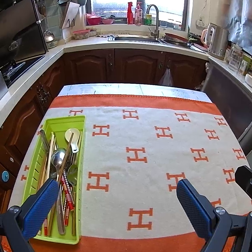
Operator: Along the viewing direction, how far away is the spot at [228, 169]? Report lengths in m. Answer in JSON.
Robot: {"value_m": 0.305}
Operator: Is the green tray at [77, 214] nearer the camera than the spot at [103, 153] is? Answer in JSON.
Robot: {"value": true}
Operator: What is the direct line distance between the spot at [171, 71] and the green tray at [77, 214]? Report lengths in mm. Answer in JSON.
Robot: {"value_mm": 1073}
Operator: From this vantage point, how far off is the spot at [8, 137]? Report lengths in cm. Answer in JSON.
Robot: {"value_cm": 35.5}
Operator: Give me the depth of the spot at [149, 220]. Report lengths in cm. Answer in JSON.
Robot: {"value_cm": 22.2}
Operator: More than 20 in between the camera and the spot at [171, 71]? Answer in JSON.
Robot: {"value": true}
